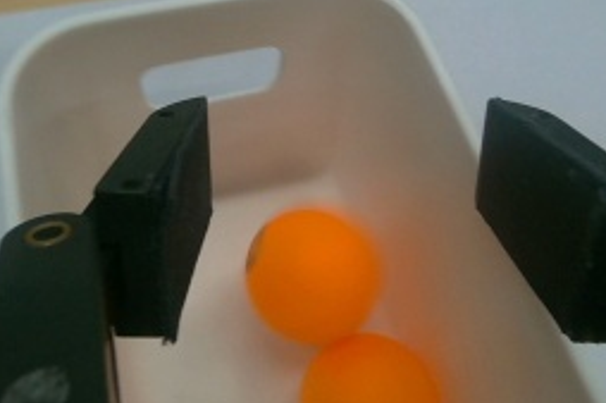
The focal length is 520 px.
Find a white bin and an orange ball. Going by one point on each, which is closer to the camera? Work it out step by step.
White bin: at (344, 129), depth: about 18.3 cm
Orange ball: at (313, 270), depth: about 15.2 cm
Comparison: 15.2 < 18.3
Closer to the camera: orange ball
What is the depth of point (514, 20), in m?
0.266
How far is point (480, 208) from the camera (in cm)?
9.7
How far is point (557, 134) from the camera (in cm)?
8.1
